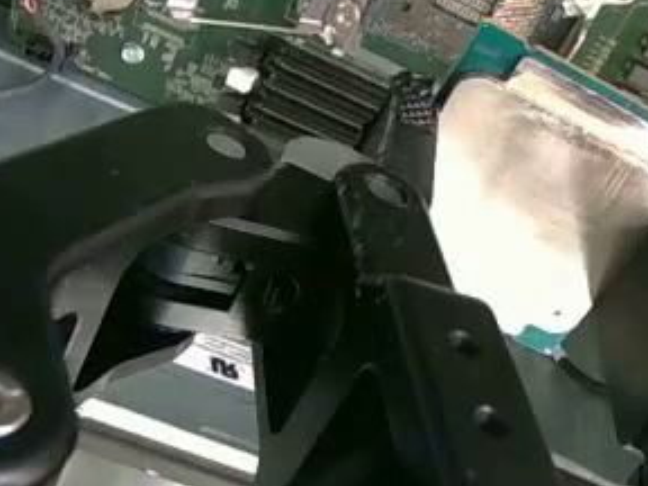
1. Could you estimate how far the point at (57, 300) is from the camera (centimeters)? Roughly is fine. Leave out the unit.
8
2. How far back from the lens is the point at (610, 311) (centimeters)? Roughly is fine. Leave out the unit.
15
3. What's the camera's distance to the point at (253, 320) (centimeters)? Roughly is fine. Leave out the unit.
11
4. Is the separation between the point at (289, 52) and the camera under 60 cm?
yep
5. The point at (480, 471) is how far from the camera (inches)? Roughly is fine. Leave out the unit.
3
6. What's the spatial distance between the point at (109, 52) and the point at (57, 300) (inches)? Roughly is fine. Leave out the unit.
11
